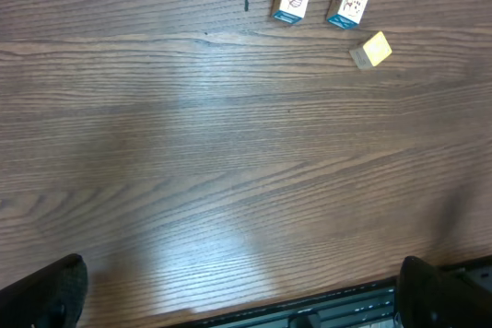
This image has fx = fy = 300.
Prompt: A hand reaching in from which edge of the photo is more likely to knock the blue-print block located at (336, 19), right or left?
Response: right

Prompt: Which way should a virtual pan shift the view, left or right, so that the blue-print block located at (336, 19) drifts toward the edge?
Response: left

